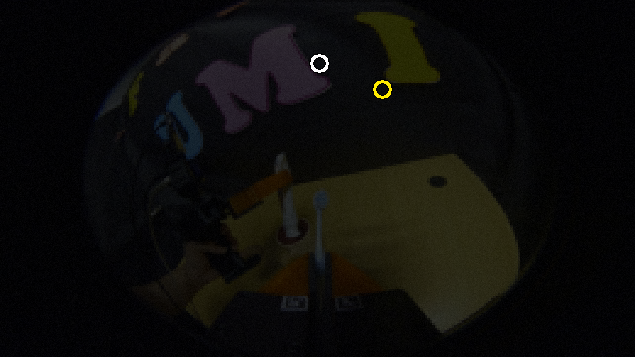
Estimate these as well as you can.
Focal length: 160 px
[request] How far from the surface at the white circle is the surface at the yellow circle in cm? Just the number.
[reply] 18.3
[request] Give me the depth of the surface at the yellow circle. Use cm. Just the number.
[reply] 33.3
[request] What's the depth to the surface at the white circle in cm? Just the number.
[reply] 29.6
